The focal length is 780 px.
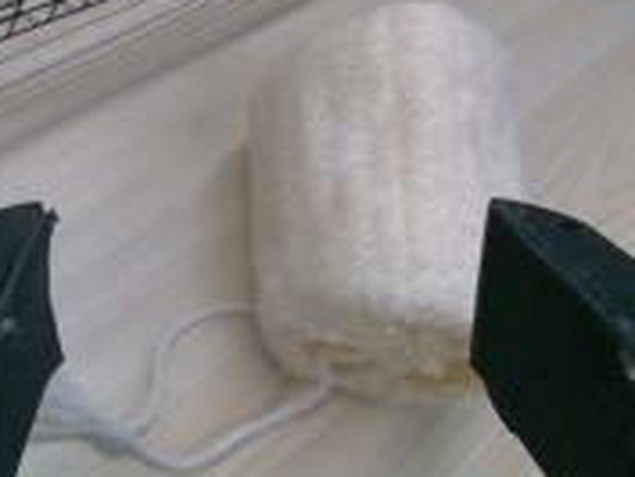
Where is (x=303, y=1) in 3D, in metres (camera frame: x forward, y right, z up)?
(0.272, -0.006, 0.083)

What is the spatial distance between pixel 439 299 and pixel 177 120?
0.329ft

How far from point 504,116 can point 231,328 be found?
81 mm

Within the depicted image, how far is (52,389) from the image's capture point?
164 mm

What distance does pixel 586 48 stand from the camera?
34.4cm

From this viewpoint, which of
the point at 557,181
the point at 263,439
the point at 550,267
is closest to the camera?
the point at 550,267

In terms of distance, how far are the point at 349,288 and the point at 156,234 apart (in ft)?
0.21

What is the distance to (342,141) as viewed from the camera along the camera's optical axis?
16.9 centimetres

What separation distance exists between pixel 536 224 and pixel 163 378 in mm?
107

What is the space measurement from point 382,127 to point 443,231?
0.03 metres

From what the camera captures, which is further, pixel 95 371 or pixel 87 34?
pixel 87 34

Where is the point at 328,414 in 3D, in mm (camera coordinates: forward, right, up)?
(194, 2, -43)

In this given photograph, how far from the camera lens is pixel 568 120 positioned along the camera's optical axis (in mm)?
308

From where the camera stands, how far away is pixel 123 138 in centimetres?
20.6

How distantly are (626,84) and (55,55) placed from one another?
9.41 inches

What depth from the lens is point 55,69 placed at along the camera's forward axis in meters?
0.21

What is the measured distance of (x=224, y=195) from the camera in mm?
213

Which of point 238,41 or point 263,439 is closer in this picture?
point 263,439

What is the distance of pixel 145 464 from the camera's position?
0.546 feet

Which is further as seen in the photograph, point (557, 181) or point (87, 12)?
point (557, 181)

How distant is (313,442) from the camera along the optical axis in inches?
7.44

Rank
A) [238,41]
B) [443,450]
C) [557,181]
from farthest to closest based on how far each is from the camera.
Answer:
[557,181] > [238,41] > [443,450]

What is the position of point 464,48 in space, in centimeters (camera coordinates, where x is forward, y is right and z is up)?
(18.3, 3.3, 4.3)
